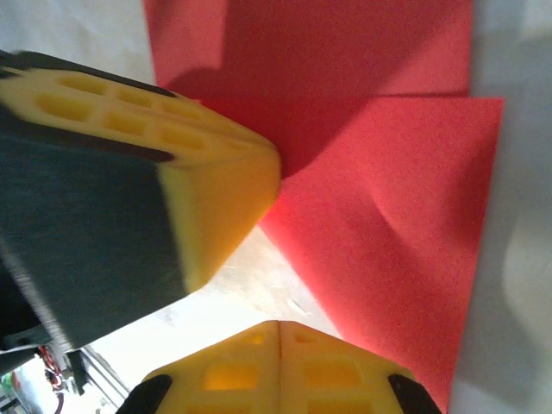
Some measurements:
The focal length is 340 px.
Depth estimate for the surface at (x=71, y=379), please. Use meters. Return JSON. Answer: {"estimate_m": 0.338}
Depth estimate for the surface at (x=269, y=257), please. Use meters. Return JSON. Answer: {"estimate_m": 0.115}
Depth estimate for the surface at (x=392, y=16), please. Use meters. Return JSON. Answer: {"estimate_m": 0.069}
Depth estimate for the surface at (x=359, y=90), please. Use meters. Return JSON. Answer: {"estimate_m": 0.078}
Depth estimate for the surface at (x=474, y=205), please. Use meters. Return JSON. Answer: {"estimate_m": 0.071}
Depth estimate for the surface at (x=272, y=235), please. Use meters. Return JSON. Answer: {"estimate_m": 0.111}
